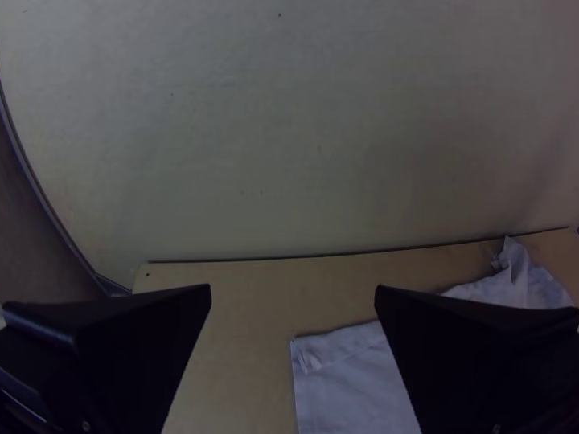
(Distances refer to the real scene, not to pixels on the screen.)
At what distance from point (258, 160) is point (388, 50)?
9.30 inches

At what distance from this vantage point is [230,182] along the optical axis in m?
0.408

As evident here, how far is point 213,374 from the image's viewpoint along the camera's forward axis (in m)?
0.349

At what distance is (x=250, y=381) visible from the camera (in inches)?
13.55

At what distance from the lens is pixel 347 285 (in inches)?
18.41

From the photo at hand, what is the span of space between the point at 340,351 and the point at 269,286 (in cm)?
16.4

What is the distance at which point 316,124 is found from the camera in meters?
0.360

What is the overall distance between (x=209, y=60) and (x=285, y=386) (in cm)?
44.1

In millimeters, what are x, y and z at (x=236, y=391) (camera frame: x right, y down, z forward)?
(-76, 246, 331)

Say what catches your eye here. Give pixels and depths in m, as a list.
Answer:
- pale t-shirt (350, 386): 0.337 m
- big plain panel (310, 145): 0.381 m
- tabletop (239, 321): 0.416 m

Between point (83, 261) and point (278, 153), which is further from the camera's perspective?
point (83, 261)

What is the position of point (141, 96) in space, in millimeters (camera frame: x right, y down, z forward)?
(-193, -158, 302)

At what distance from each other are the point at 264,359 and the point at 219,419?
0.116m

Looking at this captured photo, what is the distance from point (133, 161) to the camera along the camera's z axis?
365mm

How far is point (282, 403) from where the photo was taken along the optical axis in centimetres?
32.0

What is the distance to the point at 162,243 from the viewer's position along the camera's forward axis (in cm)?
47.8

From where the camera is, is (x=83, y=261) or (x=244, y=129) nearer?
(x=244, y=129)
